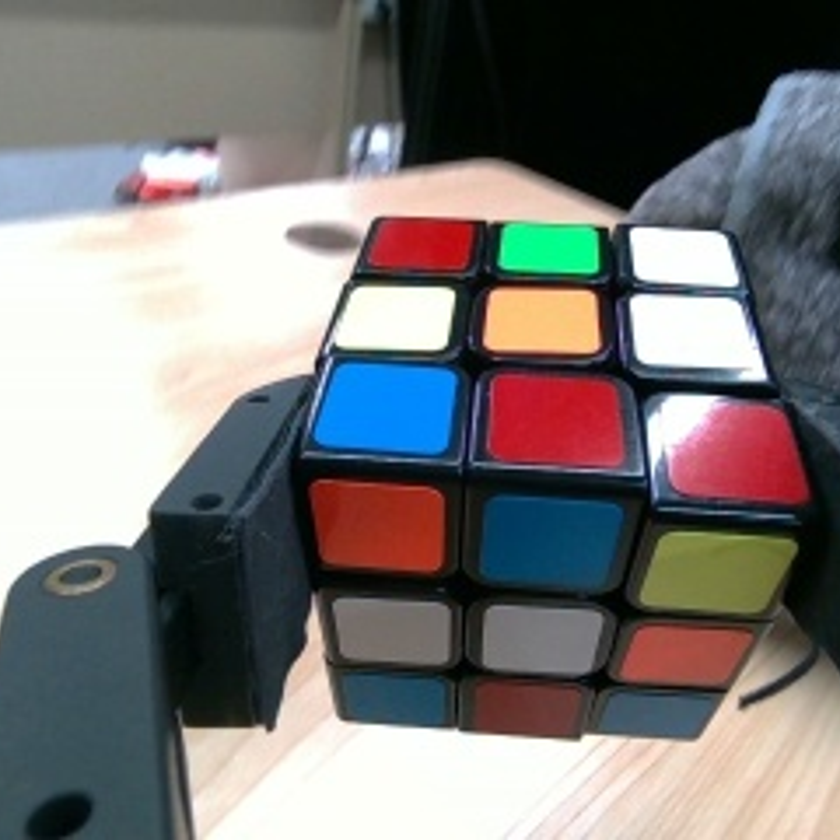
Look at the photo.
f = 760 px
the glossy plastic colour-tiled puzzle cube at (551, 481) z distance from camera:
0.078 meters
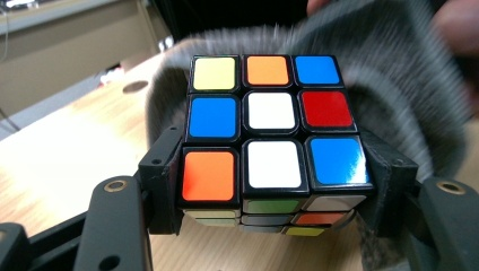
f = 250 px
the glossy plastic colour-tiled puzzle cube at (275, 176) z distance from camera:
0.076 meters
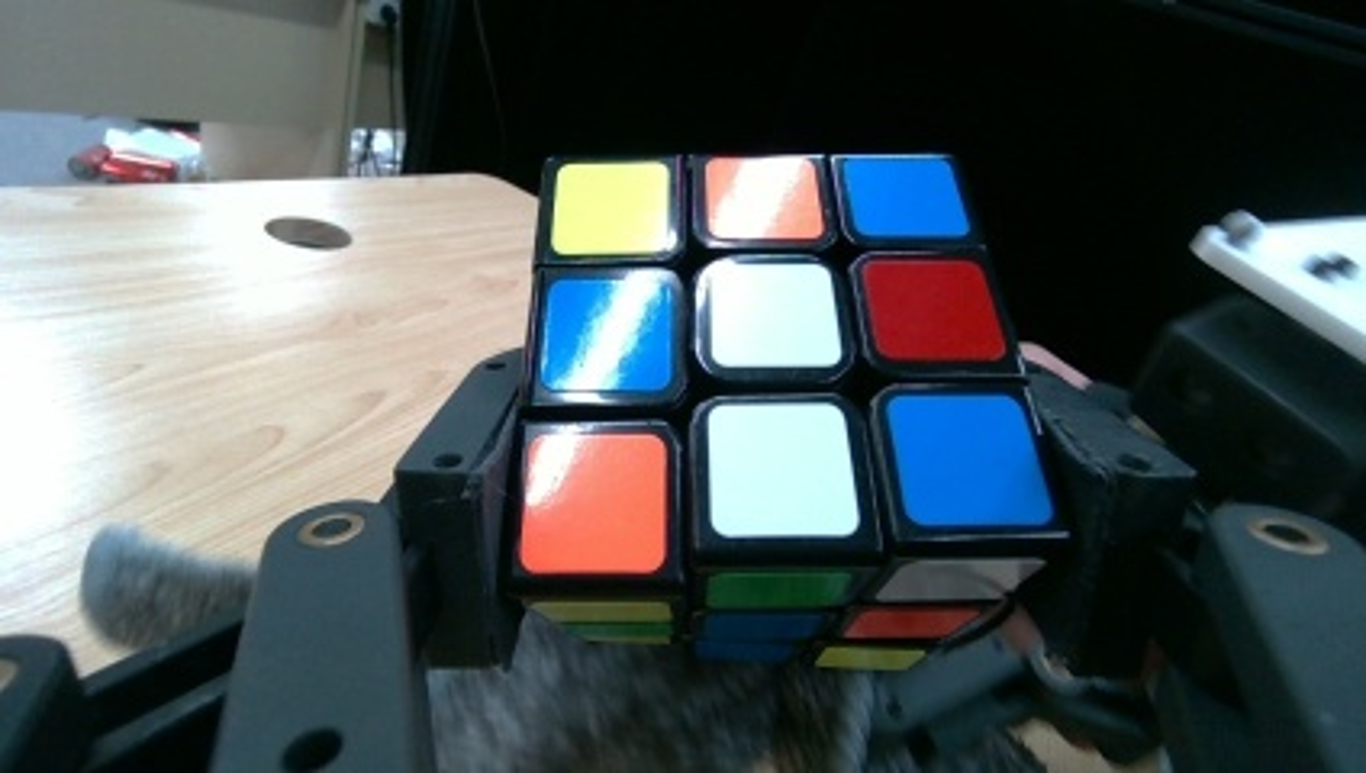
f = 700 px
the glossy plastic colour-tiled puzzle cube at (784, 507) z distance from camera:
0.076 meters
